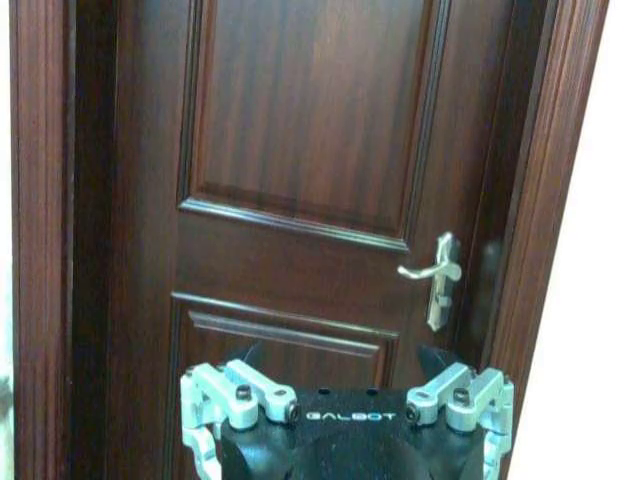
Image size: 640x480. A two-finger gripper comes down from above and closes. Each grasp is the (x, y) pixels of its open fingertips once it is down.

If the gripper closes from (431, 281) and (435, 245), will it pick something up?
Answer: Yes

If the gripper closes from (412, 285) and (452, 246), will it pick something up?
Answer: Yes

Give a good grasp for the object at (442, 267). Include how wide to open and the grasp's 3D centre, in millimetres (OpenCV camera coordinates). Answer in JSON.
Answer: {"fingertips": [[421, 280], [427, 251]], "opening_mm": 41, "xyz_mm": [180, 30, 583]}

